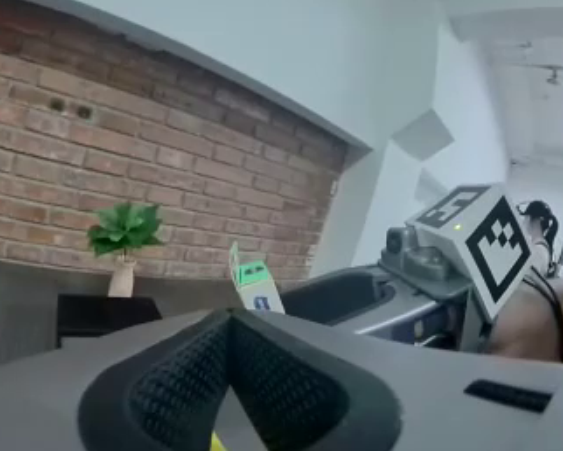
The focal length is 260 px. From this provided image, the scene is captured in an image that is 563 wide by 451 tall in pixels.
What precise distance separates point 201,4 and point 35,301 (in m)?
0.84

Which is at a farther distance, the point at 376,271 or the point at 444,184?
the point at 444,184

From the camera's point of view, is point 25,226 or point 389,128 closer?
point 25,226

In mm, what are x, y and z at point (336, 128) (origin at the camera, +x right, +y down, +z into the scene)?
(222, -366, 983)

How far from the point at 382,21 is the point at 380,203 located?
32.36 inches

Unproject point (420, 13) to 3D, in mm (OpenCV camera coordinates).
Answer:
(700, -928, 952)

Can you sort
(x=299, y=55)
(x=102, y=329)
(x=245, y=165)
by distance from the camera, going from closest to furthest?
(x=102, y=329), (x=299, y=55), (x=245, y=165)

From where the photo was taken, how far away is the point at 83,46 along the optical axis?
0.45 meters

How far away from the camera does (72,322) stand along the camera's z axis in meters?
0.37

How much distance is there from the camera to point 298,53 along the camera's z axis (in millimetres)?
731

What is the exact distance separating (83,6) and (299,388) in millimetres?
713

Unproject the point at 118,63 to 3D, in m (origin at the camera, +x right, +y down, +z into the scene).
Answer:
(-0.423, -0.424, 0.523)

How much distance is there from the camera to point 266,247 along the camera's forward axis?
43.15 inches

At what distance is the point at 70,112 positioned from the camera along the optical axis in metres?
0.49

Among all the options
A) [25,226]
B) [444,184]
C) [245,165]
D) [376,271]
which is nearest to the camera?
[376,271]

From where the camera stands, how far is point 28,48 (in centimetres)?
36.0

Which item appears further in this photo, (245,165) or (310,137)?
(310,137)

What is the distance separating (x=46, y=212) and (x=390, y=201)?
1.34 meters

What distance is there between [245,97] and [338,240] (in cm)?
75.4

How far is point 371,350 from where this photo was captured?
0.08 meters

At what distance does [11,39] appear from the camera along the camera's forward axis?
0.32m

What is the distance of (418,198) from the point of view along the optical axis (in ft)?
6.07

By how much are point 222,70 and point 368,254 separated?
995mm
